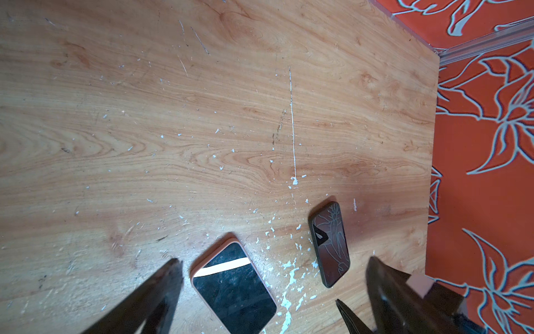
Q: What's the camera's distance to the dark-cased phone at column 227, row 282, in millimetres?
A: Its depth is about 258 mm.
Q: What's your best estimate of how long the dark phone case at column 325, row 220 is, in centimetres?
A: Roughly 15.1 cm.
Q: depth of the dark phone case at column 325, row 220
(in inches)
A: Close to 13.8 in.
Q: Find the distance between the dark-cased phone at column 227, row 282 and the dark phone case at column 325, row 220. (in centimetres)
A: About 19.4 cm, straight-line.
